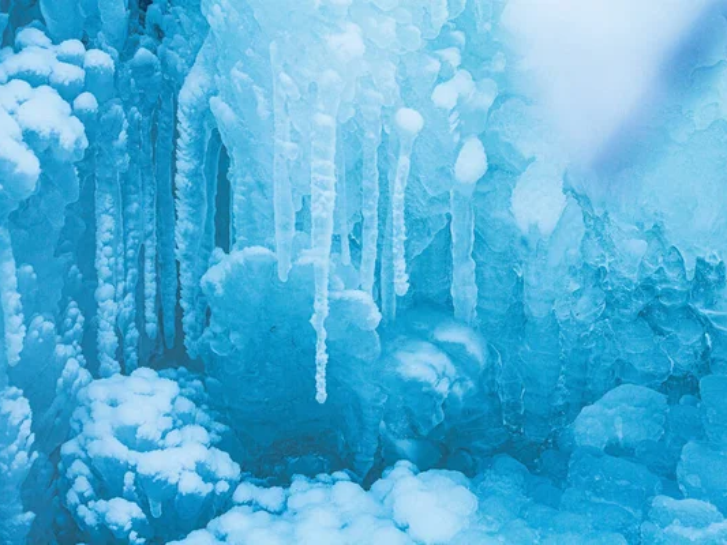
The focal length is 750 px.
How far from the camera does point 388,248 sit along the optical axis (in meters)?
3.01

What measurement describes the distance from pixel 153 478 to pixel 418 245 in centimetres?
138

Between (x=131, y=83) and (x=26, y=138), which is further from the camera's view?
(x=131, y=83)

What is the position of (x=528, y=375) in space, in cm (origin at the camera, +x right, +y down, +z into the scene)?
(73, 46, 331)

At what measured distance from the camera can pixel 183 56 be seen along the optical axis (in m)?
3.18

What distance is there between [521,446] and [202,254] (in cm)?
170

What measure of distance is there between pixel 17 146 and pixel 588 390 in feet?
8.15

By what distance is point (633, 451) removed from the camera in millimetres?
3164

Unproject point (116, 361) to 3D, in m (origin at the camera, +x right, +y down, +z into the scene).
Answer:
(-1.03, 0.37, 3.17)

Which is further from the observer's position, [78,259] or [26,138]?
[78,259]

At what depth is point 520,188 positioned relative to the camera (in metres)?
2.97

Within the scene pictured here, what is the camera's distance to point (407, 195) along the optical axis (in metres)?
3.09

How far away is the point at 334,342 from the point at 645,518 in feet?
4.49

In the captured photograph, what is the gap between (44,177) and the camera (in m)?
2.64

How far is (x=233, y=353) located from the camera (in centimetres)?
318

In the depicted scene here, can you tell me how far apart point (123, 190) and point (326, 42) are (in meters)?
1.14

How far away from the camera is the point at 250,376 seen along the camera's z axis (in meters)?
3.26

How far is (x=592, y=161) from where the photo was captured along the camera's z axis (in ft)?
9.76

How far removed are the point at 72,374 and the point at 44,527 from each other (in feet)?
1.89

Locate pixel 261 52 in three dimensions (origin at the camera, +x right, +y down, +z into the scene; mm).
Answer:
(-371, -800, 2739)
